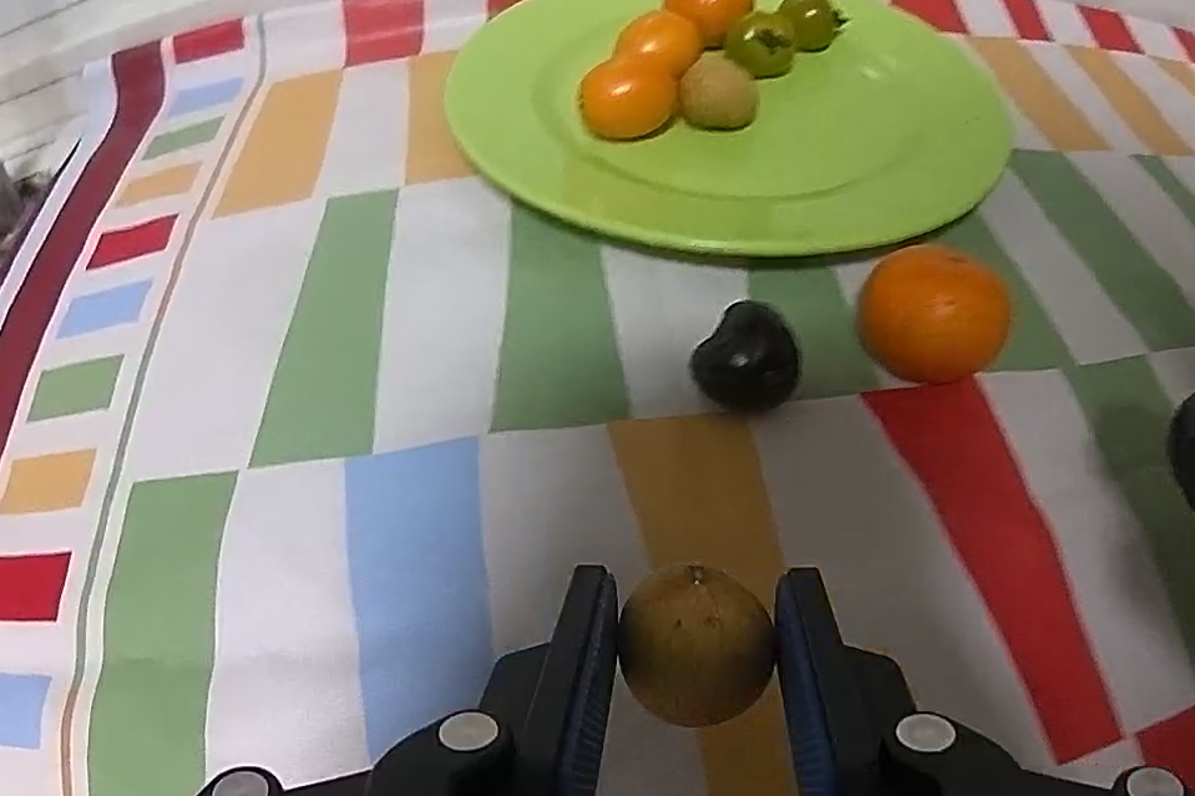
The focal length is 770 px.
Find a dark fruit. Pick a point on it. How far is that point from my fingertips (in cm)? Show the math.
Where the fingertips would meet: pixel (693, 595), depth ~ 13.1 cm
Dark fruit: pixel (749, 363), depth ~ 18.7 cm
Ahead = object depth - fingertip depth = 18.7 - 13.1 = 5.6 cm
Right of the fingertips ~ 1.4 cm
Down from the fingertips ~ -4.3 cm
Distance = sqrt(ahead**2 + right**2 + down**2) = sqrt(5.6**2 + 1.4**2 + (-4.3)**2) = 7.2 cm
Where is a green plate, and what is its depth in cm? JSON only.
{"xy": [880, 137], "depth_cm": 27.6}
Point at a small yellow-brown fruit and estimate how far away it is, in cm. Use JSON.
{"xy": [693, 627], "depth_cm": 10.7}
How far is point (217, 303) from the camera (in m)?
0.217
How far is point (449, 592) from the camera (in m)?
0.165
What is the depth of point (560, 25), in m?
0.304
